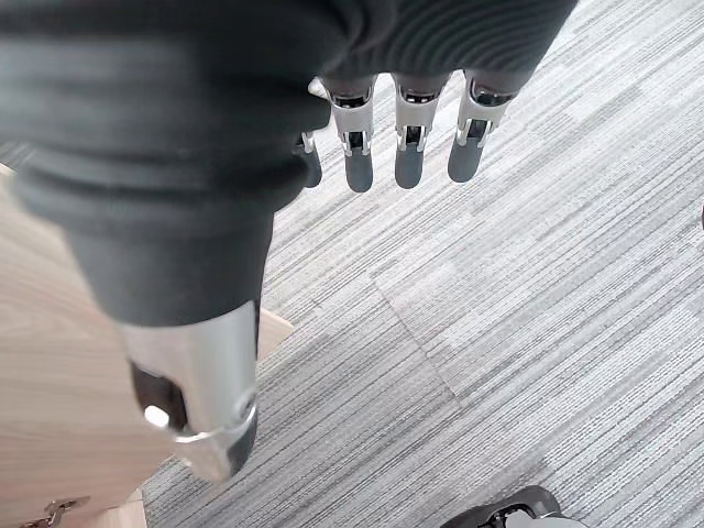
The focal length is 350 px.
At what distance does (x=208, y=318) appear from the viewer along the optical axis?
6.4cm

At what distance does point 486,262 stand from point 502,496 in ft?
1.178

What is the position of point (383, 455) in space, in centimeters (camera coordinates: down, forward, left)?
(27.8, 55.2, -7.6)

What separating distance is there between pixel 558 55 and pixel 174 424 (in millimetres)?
950

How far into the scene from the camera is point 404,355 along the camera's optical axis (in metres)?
0.596

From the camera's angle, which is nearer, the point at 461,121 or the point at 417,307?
the point at 461,121

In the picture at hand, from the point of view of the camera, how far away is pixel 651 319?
1.671 feet

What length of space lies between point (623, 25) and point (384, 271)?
0.700 meters

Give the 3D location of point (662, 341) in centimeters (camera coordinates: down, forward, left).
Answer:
(8.7, 49.6, -47.0)

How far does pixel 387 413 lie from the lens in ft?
1.874

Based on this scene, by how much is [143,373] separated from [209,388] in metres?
0.013

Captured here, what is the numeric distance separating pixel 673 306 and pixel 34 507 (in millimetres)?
941

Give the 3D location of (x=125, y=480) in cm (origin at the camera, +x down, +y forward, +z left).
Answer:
(33.1, 57.8, 34.8)

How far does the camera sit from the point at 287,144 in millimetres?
58

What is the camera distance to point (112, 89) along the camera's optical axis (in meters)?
0.042

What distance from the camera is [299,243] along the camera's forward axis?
74.8 centimetres

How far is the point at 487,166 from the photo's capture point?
67.9 cm

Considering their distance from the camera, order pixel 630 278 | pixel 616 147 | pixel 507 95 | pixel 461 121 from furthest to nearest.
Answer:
1. pixel 616 147
2. pixel 630 278
3. pixel 461 121
4. pixel 507 95

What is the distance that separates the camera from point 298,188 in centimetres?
6.5

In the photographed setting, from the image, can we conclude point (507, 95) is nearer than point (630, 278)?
Yes

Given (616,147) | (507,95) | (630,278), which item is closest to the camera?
(507,95)

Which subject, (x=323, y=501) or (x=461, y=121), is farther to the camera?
(x=323, y=501)

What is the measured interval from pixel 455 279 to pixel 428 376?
0.177m
